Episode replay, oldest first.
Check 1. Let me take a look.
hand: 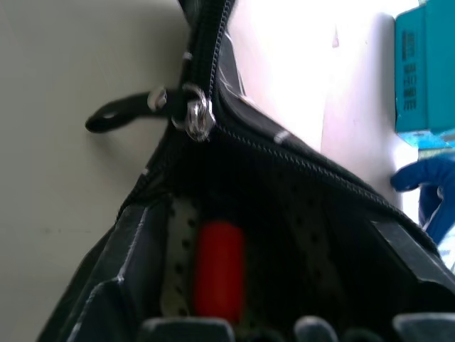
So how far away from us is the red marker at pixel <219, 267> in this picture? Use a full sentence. The camera sees the red marker at pixel <219, 267> at a depth of 8.0 cm.
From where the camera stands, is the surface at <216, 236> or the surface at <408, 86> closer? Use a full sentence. Of the two, the surface at <216, 236> and the surface at <408, 86>, the one nearest the camera is the surface at <216, 236>.
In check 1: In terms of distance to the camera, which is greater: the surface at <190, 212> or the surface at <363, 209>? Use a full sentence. In terms of distance to the camera, between the surface at <190, 212> and the surface at <363, 209> the larger belongs to the surface at <190, 212>.
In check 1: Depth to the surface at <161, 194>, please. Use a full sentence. The camera sees the surface at <161, 194> at a depth of 8.4 cm.
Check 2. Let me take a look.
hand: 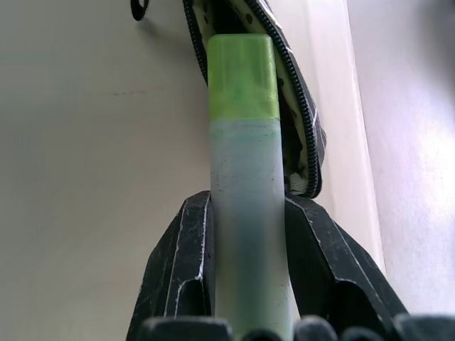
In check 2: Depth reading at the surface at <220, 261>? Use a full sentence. The surface at <220, 261> sits 8.4 cm from the camera.
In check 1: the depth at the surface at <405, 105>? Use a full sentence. The estimated depth of the surface at <405, 105> from the camera is 42.9 cm.
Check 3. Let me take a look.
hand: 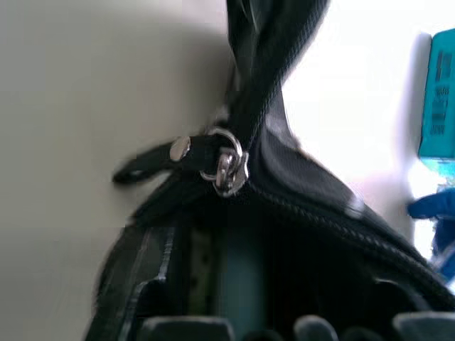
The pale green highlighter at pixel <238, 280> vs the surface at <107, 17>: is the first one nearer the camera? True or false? True.
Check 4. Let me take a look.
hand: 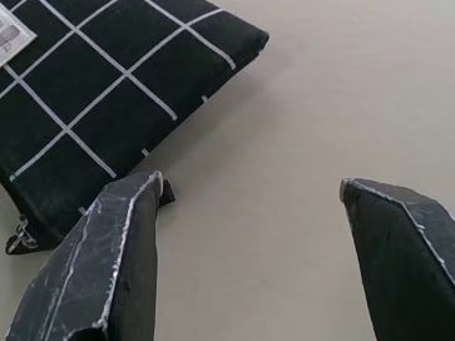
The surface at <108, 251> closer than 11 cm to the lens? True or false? True.
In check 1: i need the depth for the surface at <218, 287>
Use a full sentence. Along the camera's viewing axis, the surface at <218, 287> is 7.7 cm out.
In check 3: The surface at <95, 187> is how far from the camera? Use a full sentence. The estimated depth of the surface at <95, 187> from the camera is 11.6 cm.
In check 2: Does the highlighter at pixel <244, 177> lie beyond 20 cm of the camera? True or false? False.
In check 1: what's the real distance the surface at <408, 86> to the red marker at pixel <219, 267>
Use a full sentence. distance from the surface at <408, 86> to the red marker at pixel <219, 267> is roughly 47.8 cm
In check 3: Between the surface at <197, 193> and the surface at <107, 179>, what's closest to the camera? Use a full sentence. Weighing the surface at <197, 193> against the surface at <107, 179> for camera distance, the nearer is the surface at <197, 193>.
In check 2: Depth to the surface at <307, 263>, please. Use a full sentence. The distance between the lens and the surface at <307, 263> is 6.9 cm.
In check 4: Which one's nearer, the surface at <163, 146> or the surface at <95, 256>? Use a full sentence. When the surface at <163, 146> and the surface at <95, 256> are compared by distance to the camera, the closer is the surface at <95, 256>.
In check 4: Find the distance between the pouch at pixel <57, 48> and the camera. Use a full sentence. The distance between the lens and the pouch at pixel <57, 48> is 23.2 cm.
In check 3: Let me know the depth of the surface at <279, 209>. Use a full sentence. Relative to the camera, the surface at <279, 209> sits at a depth of 6.6 cm.
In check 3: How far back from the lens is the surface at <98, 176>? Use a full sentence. The range from the camera to the surface at <98, 176> is 11.7 cm.
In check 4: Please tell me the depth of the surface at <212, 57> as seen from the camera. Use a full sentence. Seen from the camera, the surface at <212, 57> lies at a depth of 21.5 cm.
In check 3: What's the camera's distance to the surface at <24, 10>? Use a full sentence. The depth of the surface at <24, 10> is 10.4 cm.
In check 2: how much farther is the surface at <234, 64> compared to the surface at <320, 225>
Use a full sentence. The distance from the camera to the surface at <234, 64> exceeds that to the surface at <320, 225> by 2.0 cm.
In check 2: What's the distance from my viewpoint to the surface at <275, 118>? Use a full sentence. Relative to the camera, the surface at <275, 118> sits at a depth of 9.1 cm.
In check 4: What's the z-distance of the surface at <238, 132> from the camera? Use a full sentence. The z-distance from the camera to the surface at <238, 132> is 20.9 cm.
